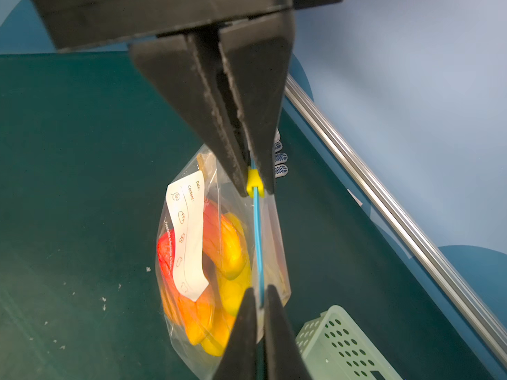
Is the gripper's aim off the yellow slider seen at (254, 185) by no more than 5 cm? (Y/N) Y.
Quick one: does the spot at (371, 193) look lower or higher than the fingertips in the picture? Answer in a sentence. In the picture, the spot at (371, 193) appears higher than the fingertips.
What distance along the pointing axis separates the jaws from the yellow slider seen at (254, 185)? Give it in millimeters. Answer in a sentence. Along the gripper's pointing direction, the yellow slider seen at (254, 185) lies ahead of the fingertips by 39 mm.
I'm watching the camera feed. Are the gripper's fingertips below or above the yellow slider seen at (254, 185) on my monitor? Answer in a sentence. In the photo, the gripper's fingertips are below the yellow slider seen at (254, 185).
